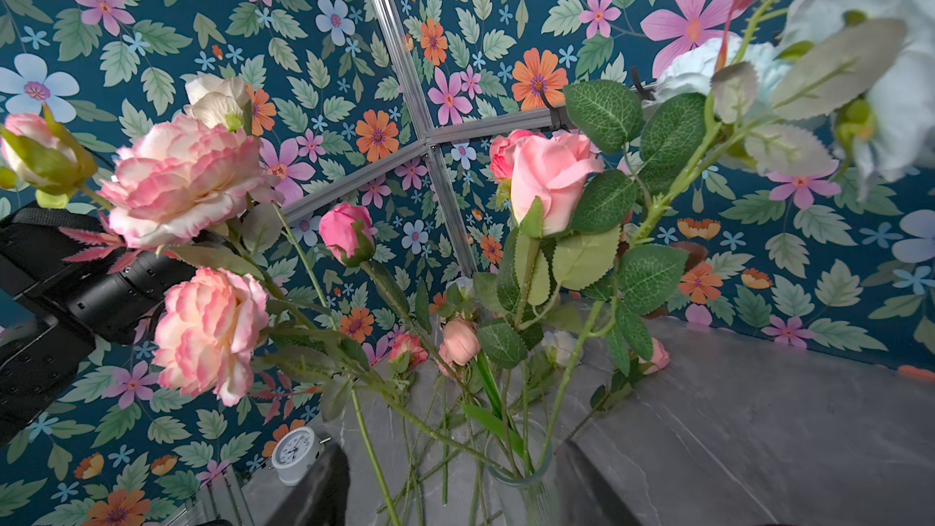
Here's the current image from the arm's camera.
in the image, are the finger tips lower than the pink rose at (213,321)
Yes.
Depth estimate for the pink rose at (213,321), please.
Approximately 0.178 m.
